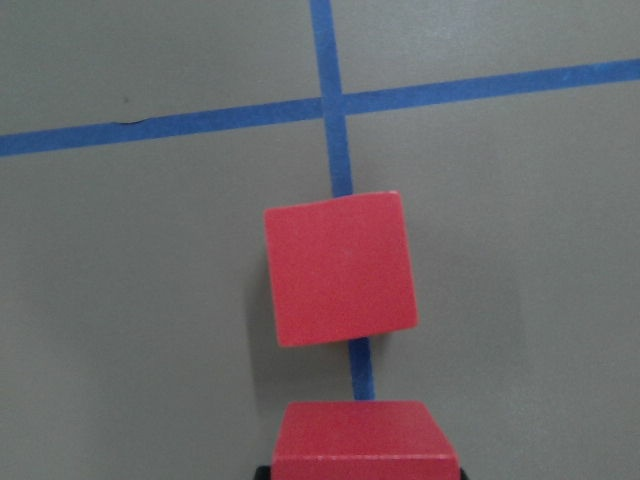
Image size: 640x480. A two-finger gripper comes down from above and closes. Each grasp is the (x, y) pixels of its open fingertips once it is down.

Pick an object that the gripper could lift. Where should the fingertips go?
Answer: [[252, 278], [424, 255]]

